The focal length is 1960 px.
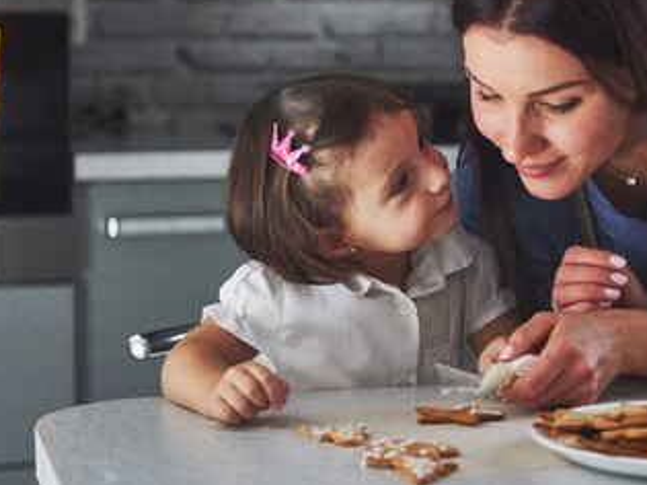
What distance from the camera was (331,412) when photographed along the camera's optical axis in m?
1.63

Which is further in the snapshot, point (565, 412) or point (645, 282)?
point (645, 282)

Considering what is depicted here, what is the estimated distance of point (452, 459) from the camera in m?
1.42

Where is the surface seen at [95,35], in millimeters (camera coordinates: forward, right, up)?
(3932, -455, 413)

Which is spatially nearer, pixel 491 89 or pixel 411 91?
pixel 491 89

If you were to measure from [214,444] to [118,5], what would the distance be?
2.53 m

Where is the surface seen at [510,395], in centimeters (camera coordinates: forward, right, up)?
(162, 15, -13)

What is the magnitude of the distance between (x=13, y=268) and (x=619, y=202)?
1.64m

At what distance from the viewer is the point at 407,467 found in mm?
1364

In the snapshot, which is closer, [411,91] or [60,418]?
[60,418]

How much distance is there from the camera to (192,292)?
344 cm

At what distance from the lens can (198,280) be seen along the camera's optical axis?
3.44 metres

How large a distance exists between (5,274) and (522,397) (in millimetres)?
1950

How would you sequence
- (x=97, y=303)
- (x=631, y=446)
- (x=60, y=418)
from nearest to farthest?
(x=631, y=446), (x=60, y=418), (x=97, y=303)

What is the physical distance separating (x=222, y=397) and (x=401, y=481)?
0.25 m

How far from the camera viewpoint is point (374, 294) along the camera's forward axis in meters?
2.01

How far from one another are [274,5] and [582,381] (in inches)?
96.3

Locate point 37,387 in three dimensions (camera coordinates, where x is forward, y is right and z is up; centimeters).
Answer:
(340, -49, -25)

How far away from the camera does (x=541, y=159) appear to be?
1.77 metres

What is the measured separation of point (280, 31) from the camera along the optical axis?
3998 mm

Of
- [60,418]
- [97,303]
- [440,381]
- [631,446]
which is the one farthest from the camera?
[97,303]

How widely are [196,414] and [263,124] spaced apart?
469 millimetres

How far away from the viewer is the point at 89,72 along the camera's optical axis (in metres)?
3.95
